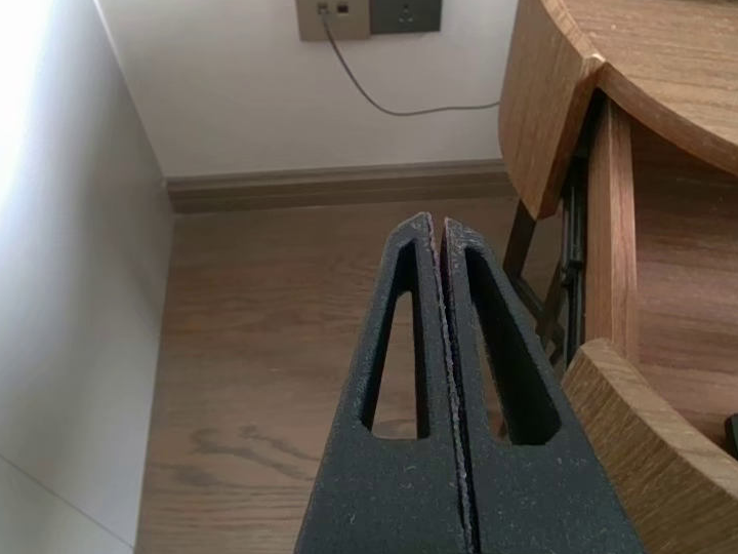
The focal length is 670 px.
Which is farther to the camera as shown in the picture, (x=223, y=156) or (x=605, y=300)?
(x=223, y=156)

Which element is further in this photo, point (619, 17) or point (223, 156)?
point (223, 156)

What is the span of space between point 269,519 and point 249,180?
47.9 cm

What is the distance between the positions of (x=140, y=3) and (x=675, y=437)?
723mm

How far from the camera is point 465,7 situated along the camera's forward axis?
2.590ft

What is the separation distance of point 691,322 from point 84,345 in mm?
550

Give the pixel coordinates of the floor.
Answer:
[258,376]

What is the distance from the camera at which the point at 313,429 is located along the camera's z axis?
846mm

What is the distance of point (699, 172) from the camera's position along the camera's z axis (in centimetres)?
46.0

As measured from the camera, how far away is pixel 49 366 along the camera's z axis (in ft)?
1.965

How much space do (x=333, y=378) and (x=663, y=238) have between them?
536 millimetres

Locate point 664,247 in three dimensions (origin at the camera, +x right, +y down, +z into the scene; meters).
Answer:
(0.194, -0.019, 0.436)

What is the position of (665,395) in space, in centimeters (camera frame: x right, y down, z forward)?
(17.0, 6.8, 38.3)

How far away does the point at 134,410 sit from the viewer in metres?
0.799

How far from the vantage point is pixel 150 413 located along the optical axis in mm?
847

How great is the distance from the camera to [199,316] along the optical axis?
929 mm

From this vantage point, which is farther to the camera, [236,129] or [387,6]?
[236,129]

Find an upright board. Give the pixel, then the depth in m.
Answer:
(610, 222), 0.374 m

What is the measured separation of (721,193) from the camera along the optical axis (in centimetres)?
45.6
